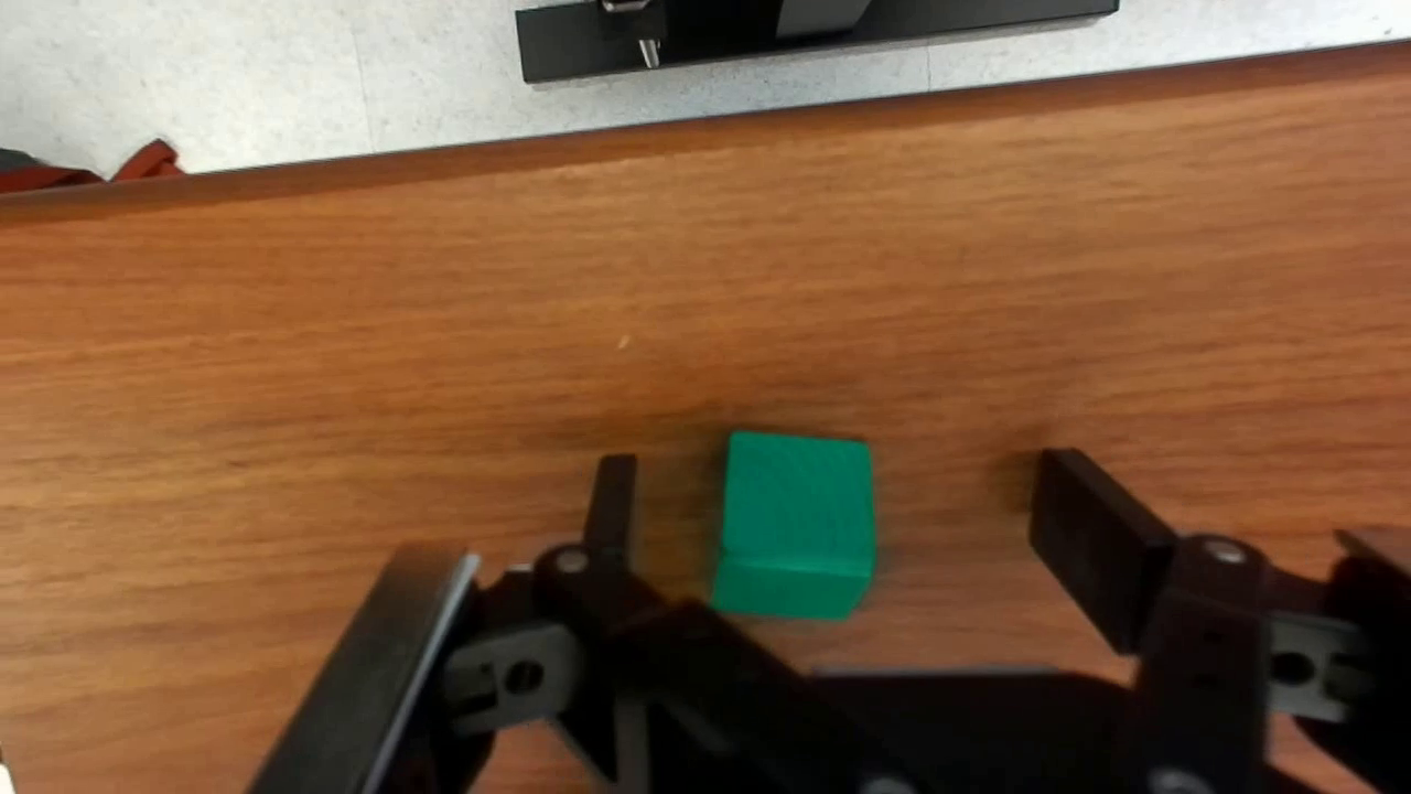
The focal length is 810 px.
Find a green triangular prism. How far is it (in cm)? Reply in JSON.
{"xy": [796, 518], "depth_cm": 14.8}
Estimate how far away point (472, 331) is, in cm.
16.2
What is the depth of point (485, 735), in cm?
11.5
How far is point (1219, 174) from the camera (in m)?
0.150
